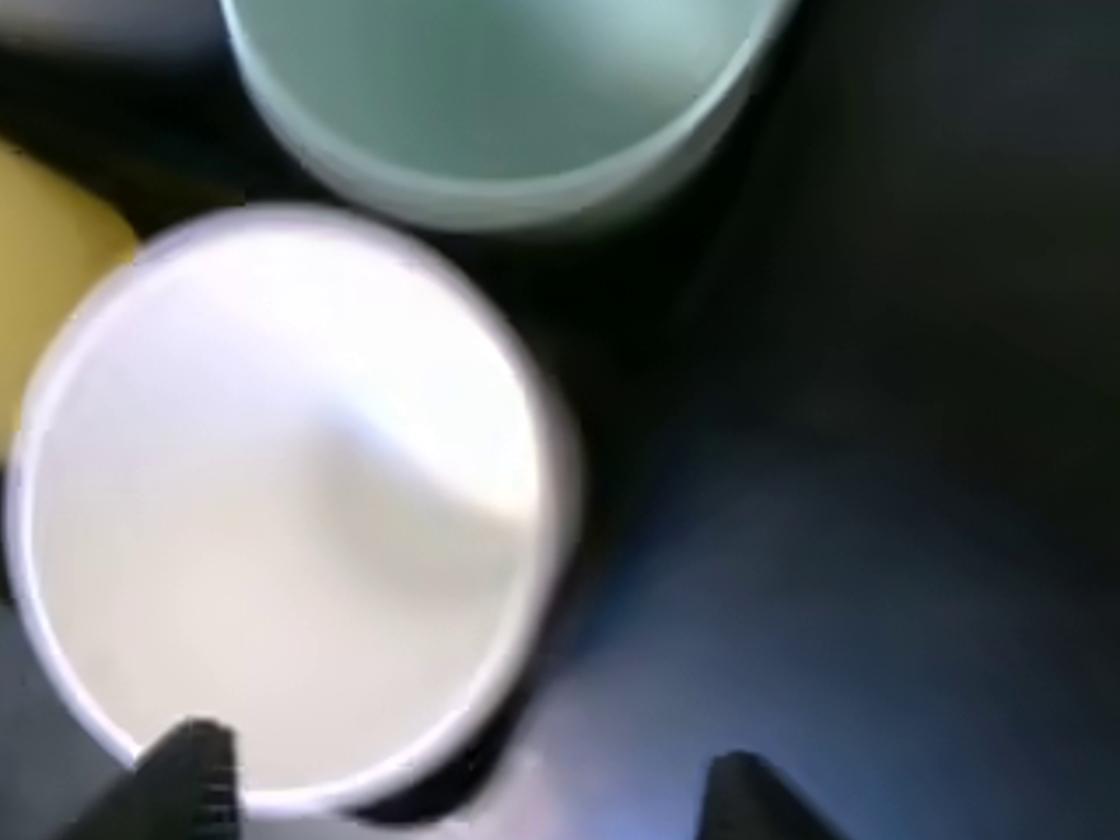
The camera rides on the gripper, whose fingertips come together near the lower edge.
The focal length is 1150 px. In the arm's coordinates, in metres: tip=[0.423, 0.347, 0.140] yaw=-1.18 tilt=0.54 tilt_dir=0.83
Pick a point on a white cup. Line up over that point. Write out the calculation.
White cup: at (215, 372)
Where the gripper would land: (630, 584)
Error right in the picture: about -0.049 m
Error up in the picture: about 0.036 m
Picture right, in the arm's axes = (cos(yaw), sin(yaw)) = (cos(-1.18), sin(-1.18)) = (0.381, -0.925)
Picture up, in the arm's axes = (-sin(yaw), cos(yaw)) = (0.925, 0.381)
Move = error right * picture right + error up * picture up = -0.049 * (0.381, -0.925) + 0.036 * (0.925, 0.381) = (0.015, 0.059) m
Target = tip + move = (0.423, 0.347) + (0.015, 0.059) = (0.438, 0.406) m
Distance to move = sqrt(0.015^2 + 0.059^2) = 0.061 m
Already lined up (within 0.02 m)? 0.061 >= 0.02, so no
